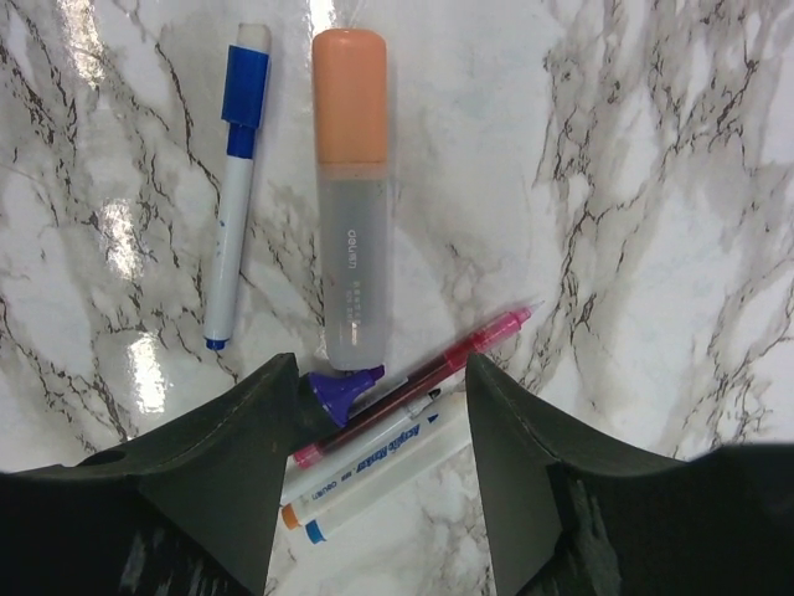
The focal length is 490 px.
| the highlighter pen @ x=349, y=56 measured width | 2.3 cm |
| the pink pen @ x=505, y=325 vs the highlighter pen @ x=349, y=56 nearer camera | the highlighter pen |
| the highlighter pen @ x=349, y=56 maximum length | 11.7 cm |
